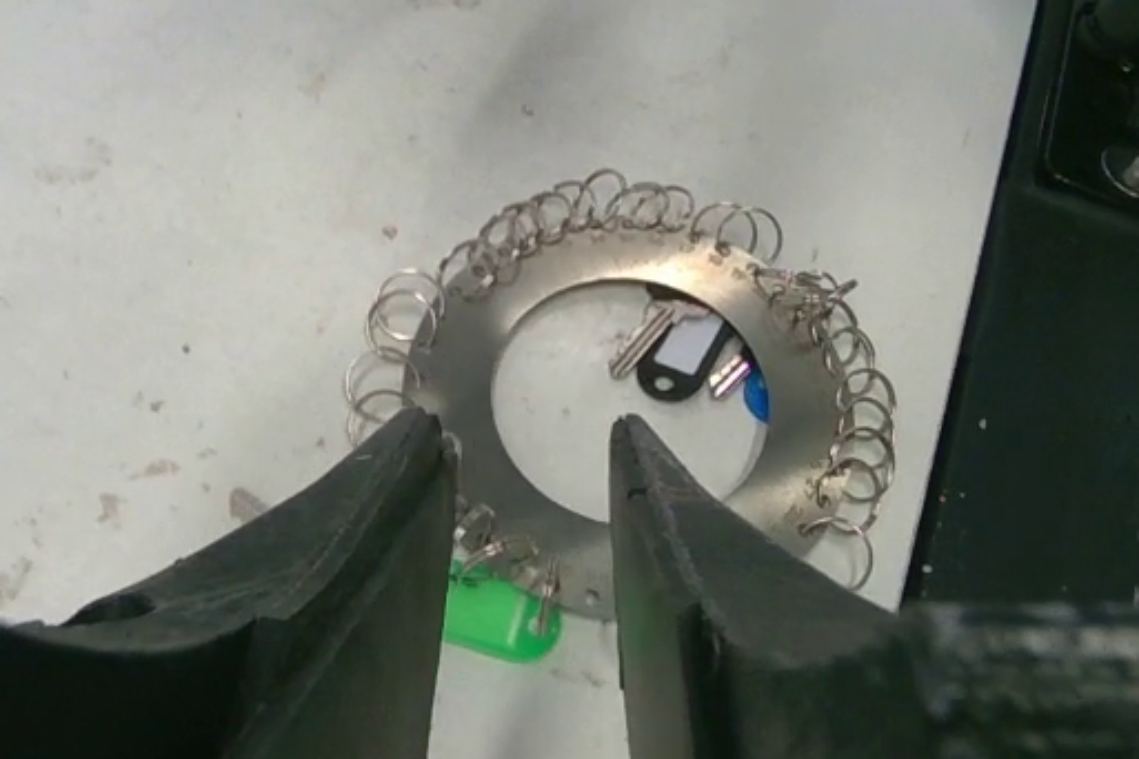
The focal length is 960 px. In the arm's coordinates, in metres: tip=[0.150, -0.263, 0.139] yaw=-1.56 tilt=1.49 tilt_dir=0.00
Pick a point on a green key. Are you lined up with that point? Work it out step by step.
Green key: at (494, 613)
Going straight down, the gripper lands at: (476, 655)
Error right in the picture ~ 0.004 m
Error up in the picture ~ 0.012 m
Picture right, in the arm's axes = (cos(yaw), sin(yaw)) = (cos(-1.56), sin(-1.56)) = (0.011, -1.000)
Picture up, in the arm's axes = (-sin(yaw), cos(yaw)) = (1.000, 0.011)
Move = error right * picture right + error up * picture up = 0.004 * (0.011, -1.000) + 0.012 * (1.000, 0.011) = (0.012, -0.004) m
Target = tip + move = (0.150, -0.263) + (0.012, -0.004) = (0.162, -0.267) m
Length of the move = sqrt(0.012**2 + (-0.004)**2) = 0.013 m
Lined up (within 0.02 m)? 0.013 < 0.02, so yes
